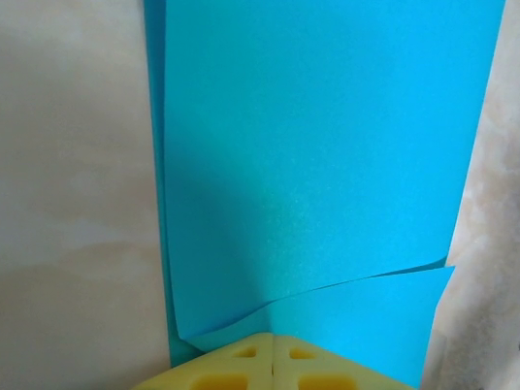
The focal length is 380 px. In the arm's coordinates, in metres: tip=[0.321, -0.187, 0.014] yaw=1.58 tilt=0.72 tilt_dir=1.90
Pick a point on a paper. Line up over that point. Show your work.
Paper: at (325, 144)
Spot straight below the gripper: (267, 350)
Offset right in the image ~ 0.015 m
Offset up in the image ~ 0.050 m
Image right, in the arm's axes = (cos(yaw), sin(yaw)) = (cos(1.58), sin(1.58)) = (-0.009, 1.000)
Image up, in the arm's axes = (-sin(yaw), cos(yaw)) = (-1.000, -0.009)
Move = offset right * image right + offset up * image up = 0.015 * (-0.009, 1.000) + 0.050 * (-1.000, -0.009) = (-0.050, 0.015) m
New position = tip + move = (0.321, -0.187) + (-0.050, 0.015) = (0.271, -0.172) m
Distance to move = sqrt((-0.050)**2 + 0.015**2) = 0.052 m
Lined up to begin with (within 0.02 m)? 0.052 >= 0.02, so no
